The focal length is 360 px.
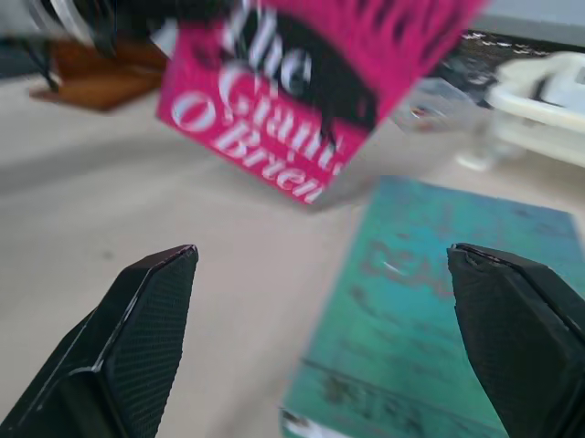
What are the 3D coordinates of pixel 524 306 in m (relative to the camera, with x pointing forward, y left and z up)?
(0.067, -0.044, -0.016)

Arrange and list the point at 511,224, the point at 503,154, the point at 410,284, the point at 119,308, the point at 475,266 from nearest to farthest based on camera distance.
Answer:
the point at 119,308 → the point at 475,266 → the point at 410,284 → the point at 511,224 → the point at 503,154

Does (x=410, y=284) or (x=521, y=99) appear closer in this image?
(x=410, y=284)

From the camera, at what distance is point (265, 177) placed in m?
0.31

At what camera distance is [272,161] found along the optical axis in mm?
304

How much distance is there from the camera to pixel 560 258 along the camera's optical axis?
25.7 cm

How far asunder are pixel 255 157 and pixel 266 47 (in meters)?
0.09

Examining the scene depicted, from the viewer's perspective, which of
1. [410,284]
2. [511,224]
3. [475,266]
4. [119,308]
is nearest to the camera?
[119,308]

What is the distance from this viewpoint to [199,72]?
26.7 centimetres

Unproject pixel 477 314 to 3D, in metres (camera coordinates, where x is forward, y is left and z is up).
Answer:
(0.084, -0.044, -0.022)

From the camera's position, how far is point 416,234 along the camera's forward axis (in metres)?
0.27

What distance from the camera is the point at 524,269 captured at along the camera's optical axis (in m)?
0.07

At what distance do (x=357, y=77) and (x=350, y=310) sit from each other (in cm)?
15.8

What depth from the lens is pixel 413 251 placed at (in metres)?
0.26

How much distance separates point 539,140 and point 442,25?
0.20 meters

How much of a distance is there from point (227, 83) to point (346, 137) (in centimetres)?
9.9

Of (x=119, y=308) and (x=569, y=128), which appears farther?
(x=569, y=128)

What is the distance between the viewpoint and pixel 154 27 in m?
0.25

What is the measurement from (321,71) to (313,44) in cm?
1.9

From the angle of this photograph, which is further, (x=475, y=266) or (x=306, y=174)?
(x=306, y=174)

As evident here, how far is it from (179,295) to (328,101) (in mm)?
214

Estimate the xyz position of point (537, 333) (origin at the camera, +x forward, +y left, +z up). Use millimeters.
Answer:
(63, -44, -20)

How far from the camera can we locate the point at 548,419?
61 millimetres
